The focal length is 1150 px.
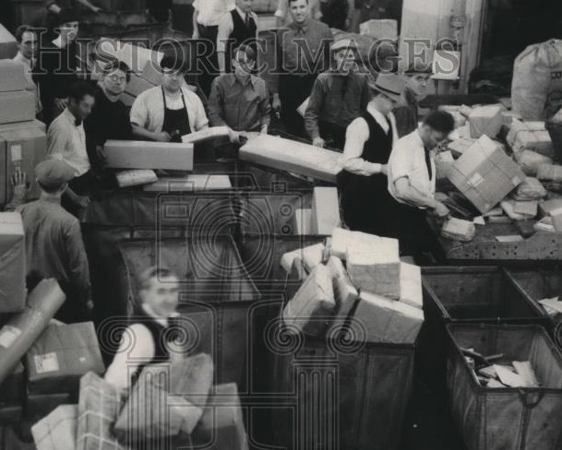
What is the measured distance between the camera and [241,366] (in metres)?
6.39

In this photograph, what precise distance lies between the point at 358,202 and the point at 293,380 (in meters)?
2.06

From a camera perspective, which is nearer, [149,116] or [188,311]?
[188,311]

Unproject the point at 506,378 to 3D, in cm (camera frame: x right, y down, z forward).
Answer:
(128, 87, 657)

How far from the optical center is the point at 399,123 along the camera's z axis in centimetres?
782

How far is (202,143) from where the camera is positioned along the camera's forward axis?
8327 millimetres

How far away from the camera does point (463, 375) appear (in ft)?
20.9

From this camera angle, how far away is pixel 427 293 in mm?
7190

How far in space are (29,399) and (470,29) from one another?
7400mm

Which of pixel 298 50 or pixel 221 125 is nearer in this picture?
pixel 221 125

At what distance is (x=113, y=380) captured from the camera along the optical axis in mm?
5234

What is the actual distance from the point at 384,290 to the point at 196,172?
2.31 meters

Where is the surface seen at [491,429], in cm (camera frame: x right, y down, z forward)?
(112, 109, 615)

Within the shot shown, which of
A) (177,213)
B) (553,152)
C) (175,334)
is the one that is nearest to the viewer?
(175,334)

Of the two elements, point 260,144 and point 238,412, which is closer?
point 238,412

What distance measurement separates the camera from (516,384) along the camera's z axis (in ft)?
21.5

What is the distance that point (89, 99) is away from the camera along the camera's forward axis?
7.33 m

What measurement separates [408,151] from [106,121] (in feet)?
6.79

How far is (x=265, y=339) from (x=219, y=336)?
30cm

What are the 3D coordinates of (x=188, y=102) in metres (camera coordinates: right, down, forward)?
(-0.67, -0.89, 8.39)

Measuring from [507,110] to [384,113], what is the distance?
9.49 feet

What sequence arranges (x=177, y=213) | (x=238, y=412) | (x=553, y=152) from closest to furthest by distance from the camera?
(x=238, y=412), (x=177, y=213), (x=553, y=152)

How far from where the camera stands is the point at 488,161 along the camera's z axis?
8176 mm
